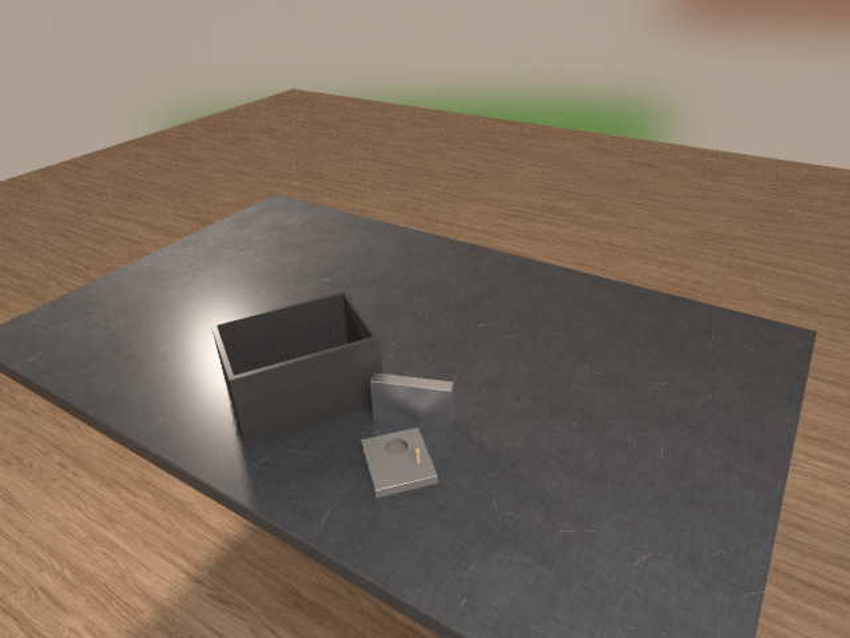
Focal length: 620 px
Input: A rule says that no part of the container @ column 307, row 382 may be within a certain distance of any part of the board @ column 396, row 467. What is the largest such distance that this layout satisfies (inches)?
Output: around 2.8 in
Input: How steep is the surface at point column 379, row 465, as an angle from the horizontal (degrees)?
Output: around 0°
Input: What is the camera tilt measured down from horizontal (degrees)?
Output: around 33°
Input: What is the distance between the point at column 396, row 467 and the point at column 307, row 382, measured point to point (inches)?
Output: around 6.7 in
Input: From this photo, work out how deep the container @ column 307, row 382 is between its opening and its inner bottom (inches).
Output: around 4.5 in
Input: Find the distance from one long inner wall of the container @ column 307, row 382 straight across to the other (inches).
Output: around 5.3 in
